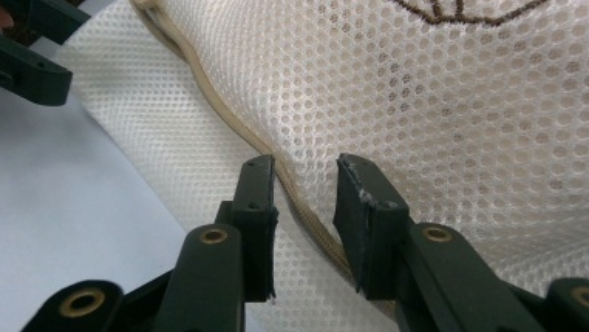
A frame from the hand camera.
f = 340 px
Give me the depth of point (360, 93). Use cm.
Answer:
11.2 centimetres.
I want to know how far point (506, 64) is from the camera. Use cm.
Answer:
8.6 centimetres.
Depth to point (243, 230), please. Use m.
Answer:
0.075 metres.
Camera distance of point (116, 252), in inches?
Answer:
6.9 inches.
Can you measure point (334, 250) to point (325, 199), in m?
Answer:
0.018 metres.
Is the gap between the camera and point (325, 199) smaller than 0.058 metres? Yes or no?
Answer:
No.
